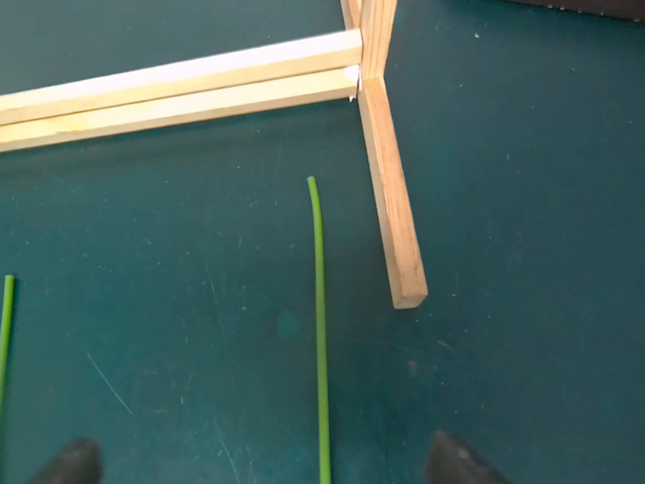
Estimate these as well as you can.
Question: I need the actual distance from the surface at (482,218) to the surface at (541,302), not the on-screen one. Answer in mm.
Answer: 48 mm

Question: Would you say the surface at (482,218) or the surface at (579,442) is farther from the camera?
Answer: the surface at (482,218)

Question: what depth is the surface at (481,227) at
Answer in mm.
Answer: 223 mm

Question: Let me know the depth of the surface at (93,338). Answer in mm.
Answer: 202 mm

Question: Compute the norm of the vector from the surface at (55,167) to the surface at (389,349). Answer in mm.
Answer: 259 mm

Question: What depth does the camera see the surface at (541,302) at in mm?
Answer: 208 mm

